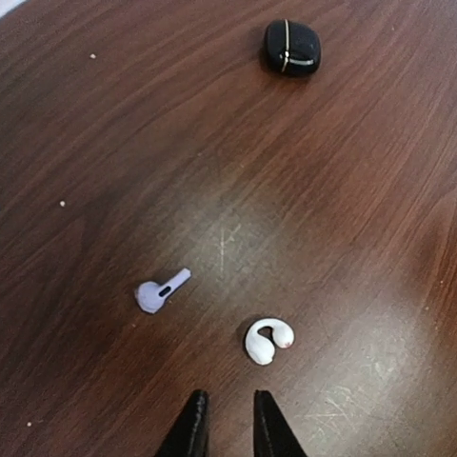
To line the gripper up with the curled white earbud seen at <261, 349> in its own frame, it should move 17 millimeters to the right and 40 millimeters down.
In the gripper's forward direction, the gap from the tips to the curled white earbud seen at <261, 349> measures 67 millimeters.
